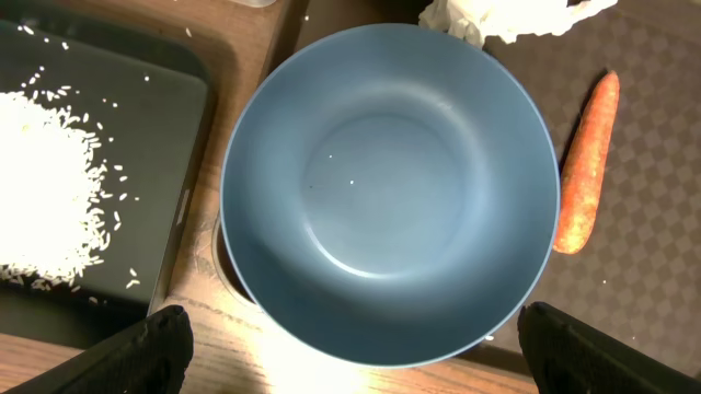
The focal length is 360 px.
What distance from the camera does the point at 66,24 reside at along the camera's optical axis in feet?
0.730

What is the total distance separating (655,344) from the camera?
0.282 metres

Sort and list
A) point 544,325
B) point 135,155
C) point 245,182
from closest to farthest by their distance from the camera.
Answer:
point 544,325, point 245,182, point 135,155

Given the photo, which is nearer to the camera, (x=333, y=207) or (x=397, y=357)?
(x=397, y=357)

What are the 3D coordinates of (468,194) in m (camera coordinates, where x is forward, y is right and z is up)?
(0.255, 0.082, 0.002)

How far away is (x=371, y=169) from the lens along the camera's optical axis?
250 millimetres

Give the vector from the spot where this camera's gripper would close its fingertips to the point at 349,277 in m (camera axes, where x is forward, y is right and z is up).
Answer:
(0.157, -0.001, -0.023)

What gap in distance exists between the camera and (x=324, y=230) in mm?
249

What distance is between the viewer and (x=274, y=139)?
22.2 centimetres

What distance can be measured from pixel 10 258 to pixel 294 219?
0.186 meters

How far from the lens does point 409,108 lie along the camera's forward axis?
248mm

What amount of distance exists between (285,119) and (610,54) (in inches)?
9.80

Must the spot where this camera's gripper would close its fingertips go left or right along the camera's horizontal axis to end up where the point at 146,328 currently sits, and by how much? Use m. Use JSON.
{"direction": "left", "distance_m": 0.044}

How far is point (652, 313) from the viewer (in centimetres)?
28.1

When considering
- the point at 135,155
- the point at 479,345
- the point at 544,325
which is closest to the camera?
the point at 544,325

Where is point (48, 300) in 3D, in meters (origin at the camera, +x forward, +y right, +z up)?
(0.231, -0.200, -0.068)

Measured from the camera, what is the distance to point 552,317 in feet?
0.270

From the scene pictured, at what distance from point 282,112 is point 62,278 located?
185 millimetres

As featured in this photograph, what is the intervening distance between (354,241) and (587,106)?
19.5 cm

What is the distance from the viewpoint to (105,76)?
232mm

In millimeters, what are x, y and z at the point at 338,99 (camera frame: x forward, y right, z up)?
(236, -10, 65)

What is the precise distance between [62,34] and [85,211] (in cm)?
11.5

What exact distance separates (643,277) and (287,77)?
1.009ft

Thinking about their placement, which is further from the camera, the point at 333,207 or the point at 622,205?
the point at 622,205

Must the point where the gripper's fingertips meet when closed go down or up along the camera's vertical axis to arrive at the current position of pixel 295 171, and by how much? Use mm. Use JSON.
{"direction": "up", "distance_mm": 52}

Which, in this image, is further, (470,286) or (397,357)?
(470,286)

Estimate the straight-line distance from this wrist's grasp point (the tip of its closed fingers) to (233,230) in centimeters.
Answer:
12.8
